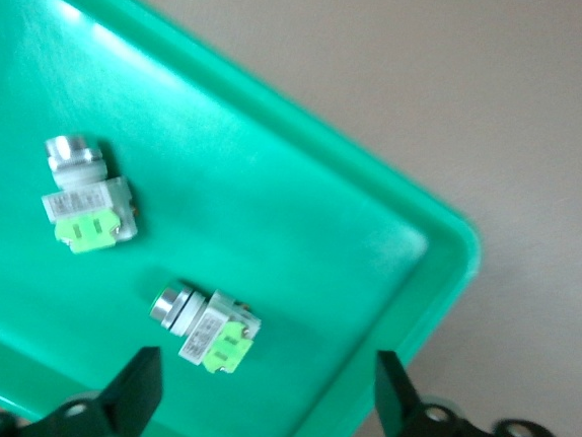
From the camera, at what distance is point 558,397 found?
282 millimetres

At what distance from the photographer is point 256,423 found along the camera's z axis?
0.278 metres

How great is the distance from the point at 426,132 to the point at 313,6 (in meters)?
0.098

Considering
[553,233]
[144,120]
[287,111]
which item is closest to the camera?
[287,111]

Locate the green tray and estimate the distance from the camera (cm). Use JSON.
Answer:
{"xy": [270, 183], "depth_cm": 24.2}

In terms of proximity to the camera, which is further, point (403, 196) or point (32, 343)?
point (32, 343)

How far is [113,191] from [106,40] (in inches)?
3.37

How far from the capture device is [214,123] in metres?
0.234

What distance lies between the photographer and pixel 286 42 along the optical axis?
226 mm

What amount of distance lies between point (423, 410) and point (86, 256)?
0.221m

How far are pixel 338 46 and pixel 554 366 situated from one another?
26.6 centimetres

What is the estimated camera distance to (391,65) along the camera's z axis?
0.754 ft

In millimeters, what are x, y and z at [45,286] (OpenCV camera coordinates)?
(-160, 44, 253)

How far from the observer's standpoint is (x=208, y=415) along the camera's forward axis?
0.275 m

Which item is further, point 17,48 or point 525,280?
point 525,280

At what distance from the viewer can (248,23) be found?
223mm

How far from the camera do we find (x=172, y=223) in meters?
0.247

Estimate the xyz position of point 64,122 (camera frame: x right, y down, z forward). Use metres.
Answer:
(-0.134, -0.057, 0.232)
